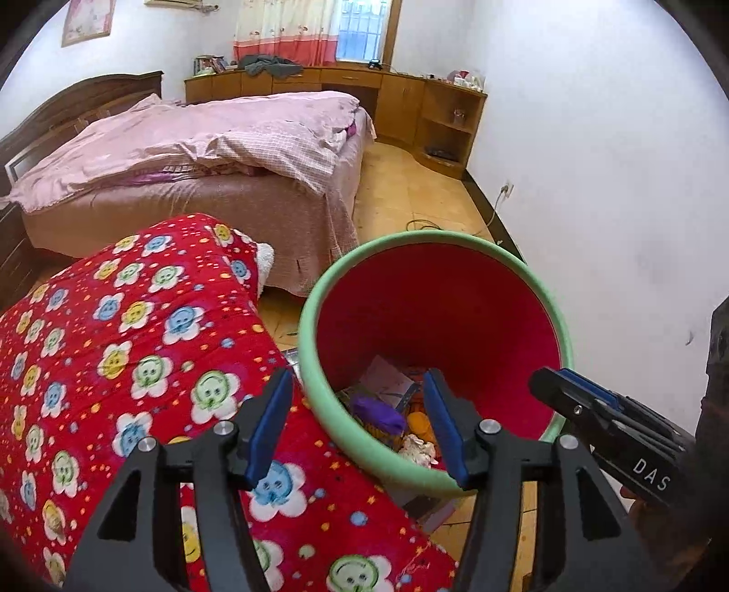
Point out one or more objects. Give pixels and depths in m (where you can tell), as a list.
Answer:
- red flowered quilt (114, 342)
- purple wad (381, 412): 0.311 m

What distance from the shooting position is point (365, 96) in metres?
2.274

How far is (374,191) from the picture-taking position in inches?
66.49

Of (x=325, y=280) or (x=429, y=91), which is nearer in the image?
(x=325, y=280)

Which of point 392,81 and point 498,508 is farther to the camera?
point 392,81

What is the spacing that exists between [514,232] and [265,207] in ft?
3.964

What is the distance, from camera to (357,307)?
28.4 cm

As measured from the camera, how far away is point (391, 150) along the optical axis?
2408 millimetres

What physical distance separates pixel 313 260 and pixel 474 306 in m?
0.527

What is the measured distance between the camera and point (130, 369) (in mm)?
158

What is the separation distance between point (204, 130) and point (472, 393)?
1.223 m

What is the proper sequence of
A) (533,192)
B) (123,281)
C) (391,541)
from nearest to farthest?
(391,541), (123,281), (533,192)

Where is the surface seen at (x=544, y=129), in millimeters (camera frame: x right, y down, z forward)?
(876, -823, 935)

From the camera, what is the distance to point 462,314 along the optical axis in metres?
0.327

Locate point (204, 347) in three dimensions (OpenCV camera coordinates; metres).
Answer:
(-0.116, 0.034, 0.182)

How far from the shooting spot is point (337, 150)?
2.491 ft

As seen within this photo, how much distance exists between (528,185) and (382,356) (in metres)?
1.269

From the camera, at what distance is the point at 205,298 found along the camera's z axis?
0.213 metres
